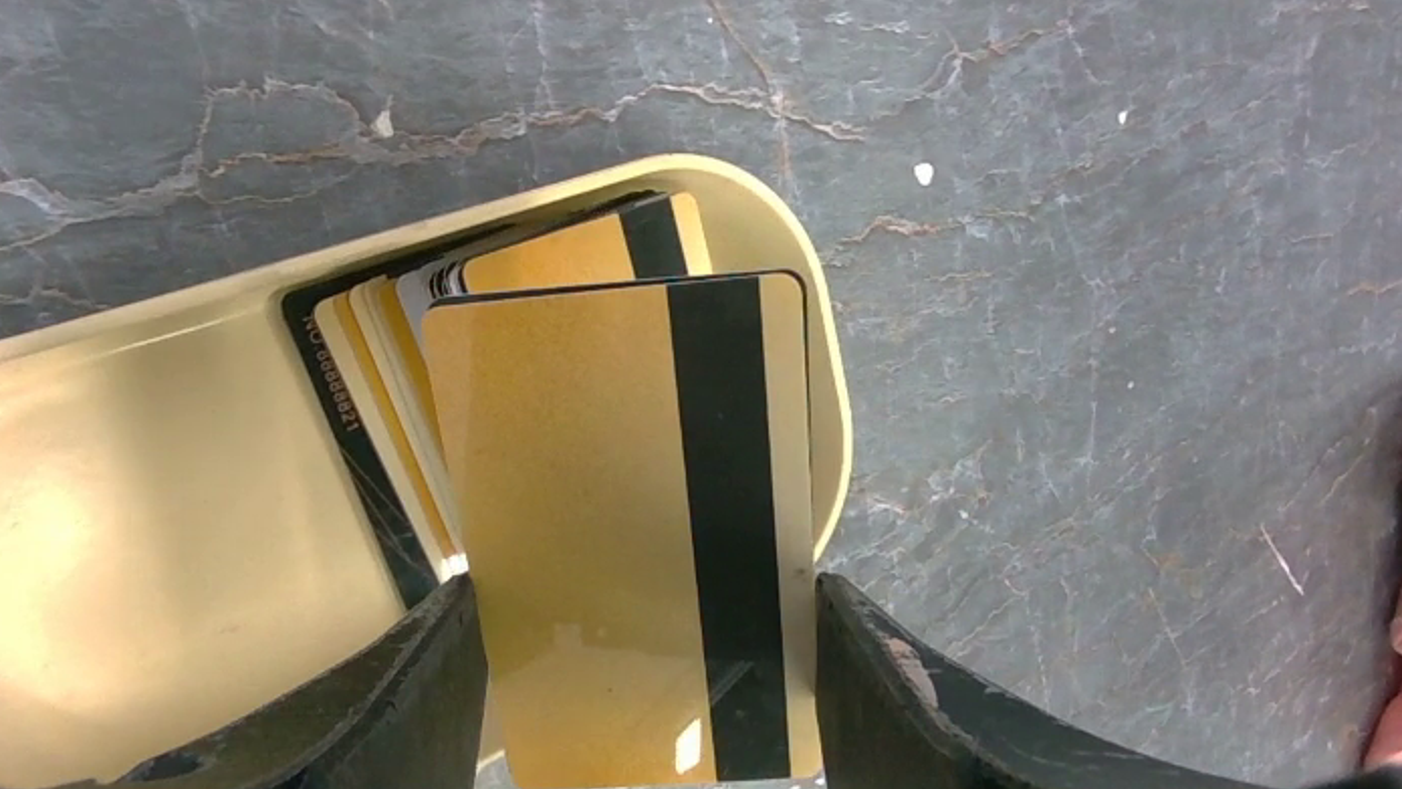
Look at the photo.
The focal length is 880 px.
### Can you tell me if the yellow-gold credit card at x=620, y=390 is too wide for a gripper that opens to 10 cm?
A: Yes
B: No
B

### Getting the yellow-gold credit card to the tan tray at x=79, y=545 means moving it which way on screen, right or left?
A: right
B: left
B

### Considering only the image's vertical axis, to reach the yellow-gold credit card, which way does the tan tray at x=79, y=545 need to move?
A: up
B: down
A

